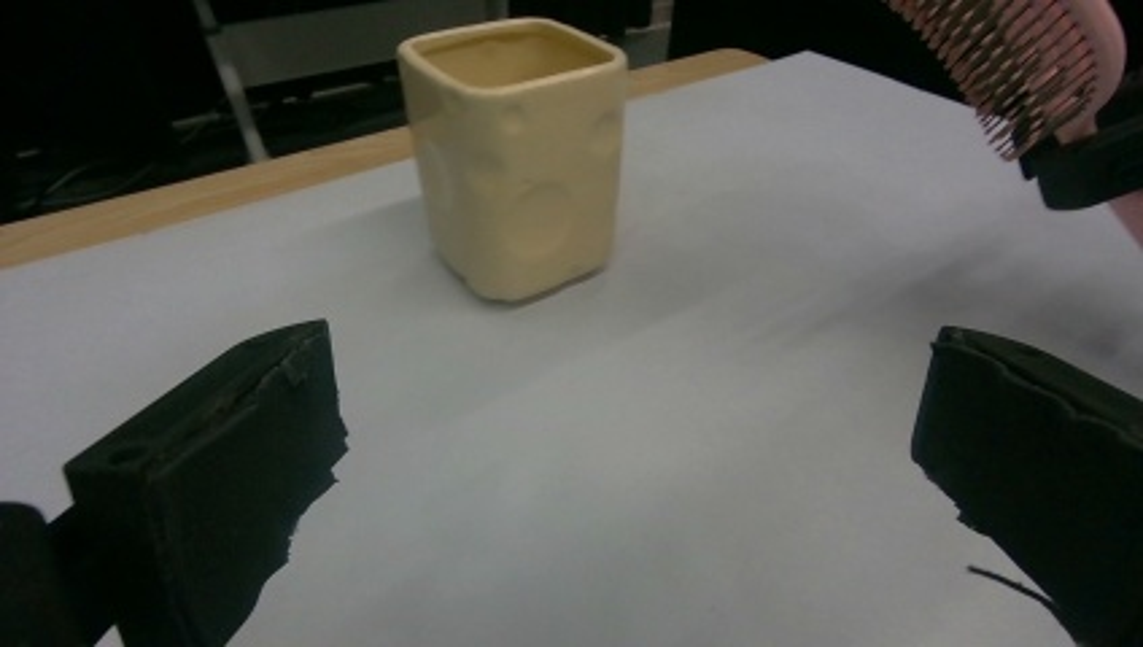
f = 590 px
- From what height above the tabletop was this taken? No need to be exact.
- 0.20 m
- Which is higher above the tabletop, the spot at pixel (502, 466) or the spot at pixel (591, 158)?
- the spot at pixel (591, 158)
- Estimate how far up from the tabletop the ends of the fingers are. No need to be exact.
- 0.11 m
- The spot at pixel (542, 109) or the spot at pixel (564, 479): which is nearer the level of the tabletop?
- the spot at pixel (564, 479)
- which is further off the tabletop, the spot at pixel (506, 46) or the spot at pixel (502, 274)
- the spot at pixel (506, 46)
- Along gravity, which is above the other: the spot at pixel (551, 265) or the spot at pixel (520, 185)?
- the spot at pixel (520, 185)
